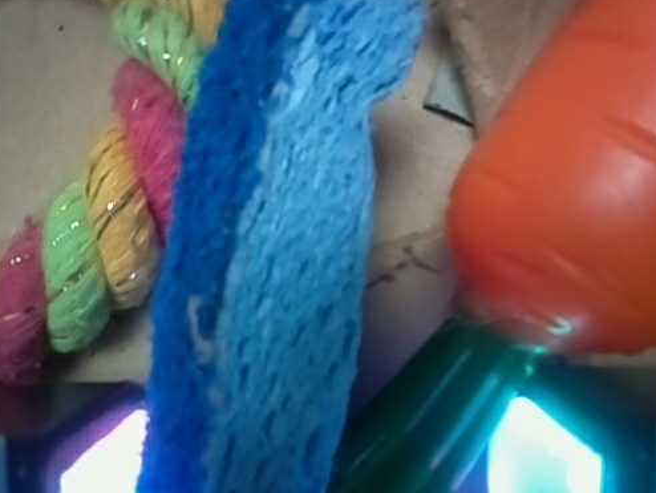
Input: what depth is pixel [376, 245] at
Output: 0.066 m
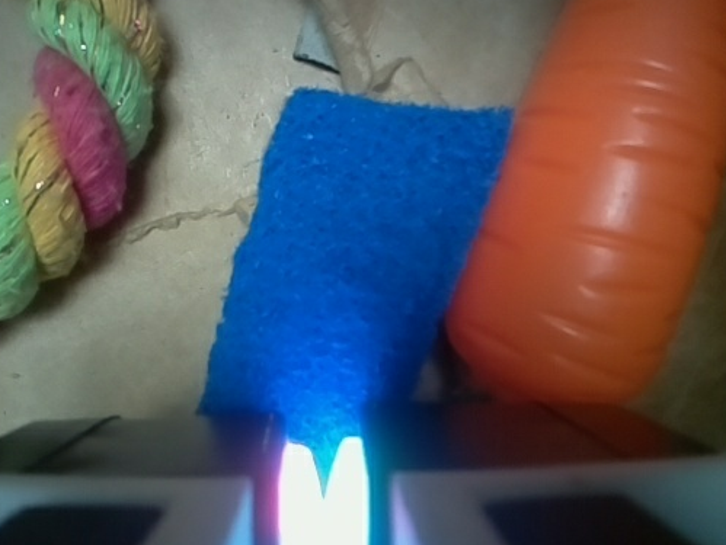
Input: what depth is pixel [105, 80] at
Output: 0.063 m
